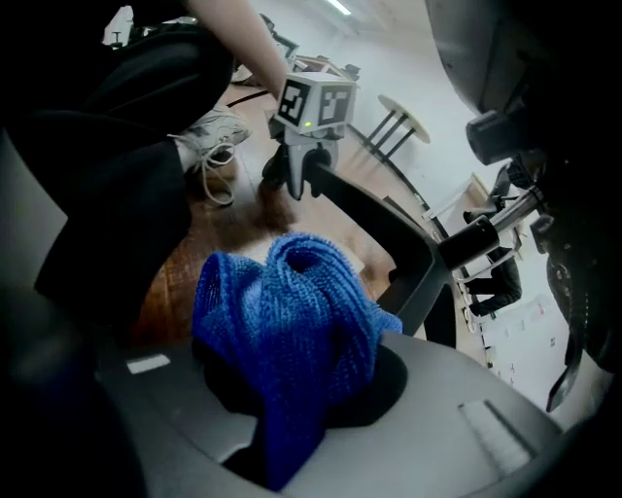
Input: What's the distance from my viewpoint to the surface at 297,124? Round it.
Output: approximately 0.14 meters
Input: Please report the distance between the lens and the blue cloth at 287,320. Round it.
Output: approximately 0.06 meters
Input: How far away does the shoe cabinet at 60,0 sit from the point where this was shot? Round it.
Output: I can't spot any shoe cabinet.
